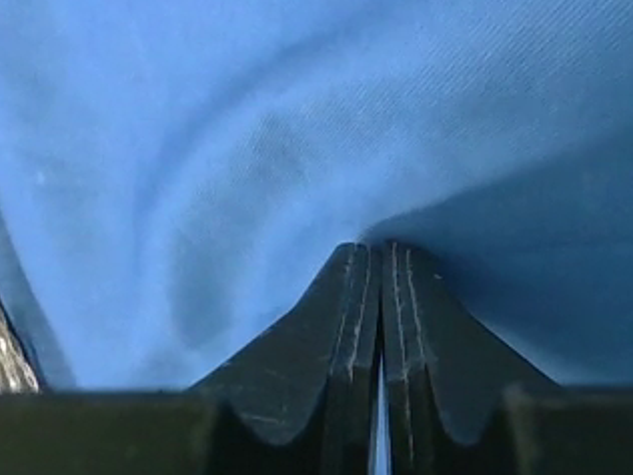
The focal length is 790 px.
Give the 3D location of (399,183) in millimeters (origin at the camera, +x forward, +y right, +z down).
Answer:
(135, 14, -9)

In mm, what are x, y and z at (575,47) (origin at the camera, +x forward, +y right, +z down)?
(109, 37, -27)

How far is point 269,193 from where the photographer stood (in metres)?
0.151

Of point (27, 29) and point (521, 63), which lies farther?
point (27, 29)

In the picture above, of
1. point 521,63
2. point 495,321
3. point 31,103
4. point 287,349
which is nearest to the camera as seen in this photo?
point 287,349

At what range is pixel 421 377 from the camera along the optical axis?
8.3 cm

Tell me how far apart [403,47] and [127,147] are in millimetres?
80

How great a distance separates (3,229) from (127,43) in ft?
0.285

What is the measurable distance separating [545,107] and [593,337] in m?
0.039

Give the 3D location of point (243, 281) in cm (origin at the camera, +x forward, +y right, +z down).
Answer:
(16.8, -1.5, 0.9)

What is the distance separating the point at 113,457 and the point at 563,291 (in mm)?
105

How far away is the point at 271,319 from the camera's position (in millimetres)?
169

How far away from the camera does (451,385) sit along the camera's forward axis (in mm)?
79

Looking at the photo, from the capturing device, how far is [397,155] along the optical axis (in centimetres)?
13.3

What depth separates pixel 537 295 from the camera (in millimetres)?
129

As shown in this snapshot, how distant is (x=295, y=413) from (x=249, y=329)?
0.338 ft

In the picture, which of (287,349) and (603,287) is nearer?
(287,349)

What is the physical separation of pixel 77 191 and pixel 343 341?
124mm

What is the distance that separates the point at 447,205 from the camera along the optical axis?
0.132m

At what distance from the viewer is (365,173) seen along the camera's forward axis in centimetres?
13.7

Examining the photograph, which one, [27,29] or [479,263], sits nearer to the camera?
[479,263]

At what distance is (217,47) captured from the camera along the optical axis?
152 mm

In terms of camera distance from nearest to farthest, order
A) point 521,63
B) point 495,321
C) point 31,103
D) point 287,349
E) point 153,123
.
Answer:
point 287,349
point 521,63
point 495,321
point 153,123
point 31,103
